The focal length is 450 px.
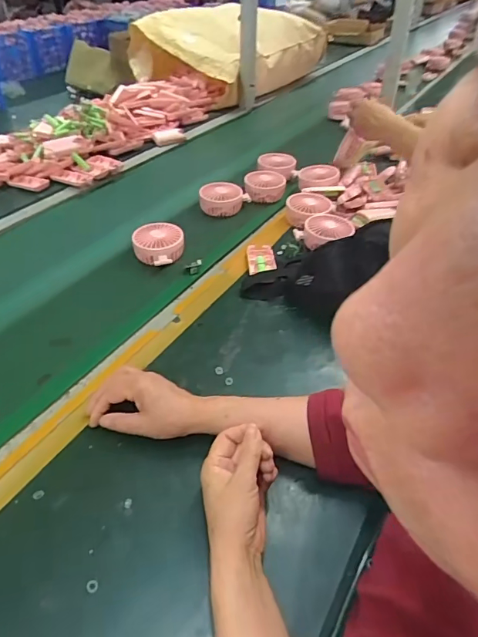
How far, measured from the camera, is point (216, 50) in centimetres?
135.5

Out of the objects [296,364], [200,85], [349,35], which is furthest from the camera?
[349,35]

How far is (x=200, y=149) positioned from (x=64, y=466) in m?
0.916

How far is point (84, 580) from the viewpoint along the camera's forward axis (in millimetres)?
411

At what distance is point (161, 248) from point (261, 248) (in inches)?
6.84

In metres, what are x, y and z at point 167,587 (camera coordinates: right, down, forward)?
(-0.066, 0.248, 0.411)

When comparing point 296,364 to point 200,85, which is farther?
point 200,85

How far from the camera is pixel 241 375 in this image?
59.7 centimetres

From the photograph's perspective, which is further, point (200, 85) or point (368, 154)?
point (200, 85)

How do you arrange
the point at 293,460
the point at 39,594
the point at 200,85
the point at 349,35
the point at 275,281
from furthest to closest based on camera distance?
the point at 349,35, the point at 200,85, the point at 275,281, the point at 293,460, the point at 39,594

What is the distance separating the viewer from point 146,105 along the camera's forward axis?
123.6 cm

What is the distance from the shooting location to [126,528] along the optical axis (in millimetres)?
446

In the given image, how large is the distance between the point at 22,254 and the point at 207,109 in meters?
0.829

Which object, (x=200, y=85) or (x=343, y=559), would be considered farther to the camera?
(x=200, y=85)

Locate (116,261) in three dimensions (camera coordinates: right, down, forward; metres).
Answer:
(-0.223, -0.105, 0.811)

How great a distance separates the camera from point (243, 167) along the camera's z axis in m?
1.186

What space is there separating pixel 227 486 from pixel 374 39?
247.6 cm

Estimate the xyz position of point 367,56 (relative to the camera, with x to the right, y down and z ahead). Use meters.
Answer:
(0.561, -1.145, 1.946)

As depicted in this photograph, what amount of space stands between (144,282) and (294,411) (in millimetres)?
383

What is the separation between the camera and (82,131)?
1.067 m

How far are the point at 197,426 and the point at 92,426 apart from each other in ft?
0.417

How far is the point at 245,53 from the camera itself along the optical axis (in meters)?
1.310

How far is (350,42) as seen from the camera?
212.3 centimetres
